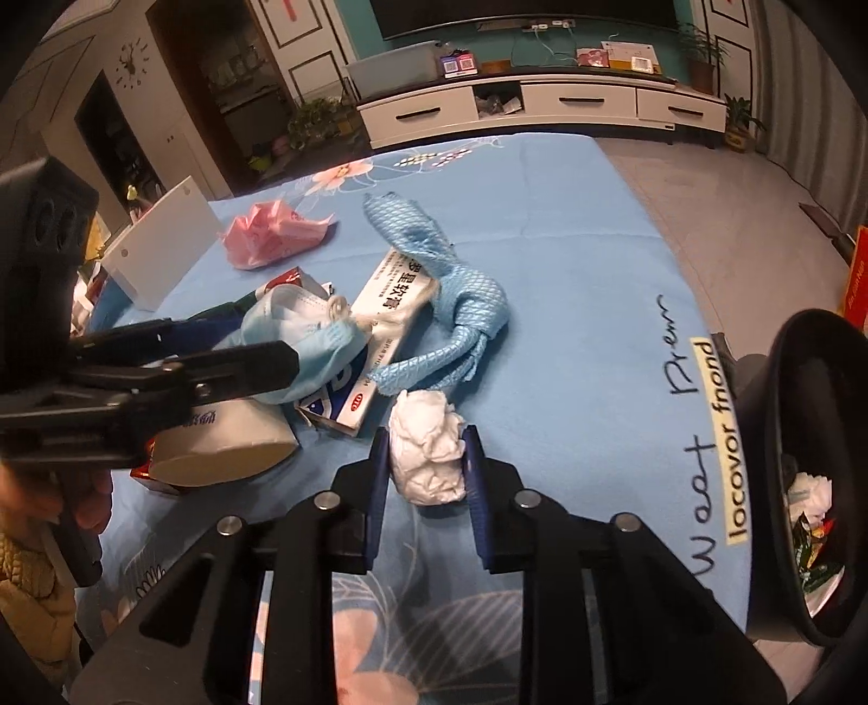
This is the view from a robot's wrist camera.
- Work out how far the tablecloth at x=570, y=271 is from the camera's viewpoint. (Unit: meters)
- 0.194 m
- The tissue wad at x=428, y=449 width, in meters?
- 0.026 m
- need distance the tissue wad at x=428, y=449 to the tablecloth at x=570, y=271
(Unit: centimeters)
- 15.1 cm
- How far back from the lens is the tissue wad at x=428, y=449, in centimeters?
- 10.2 cm
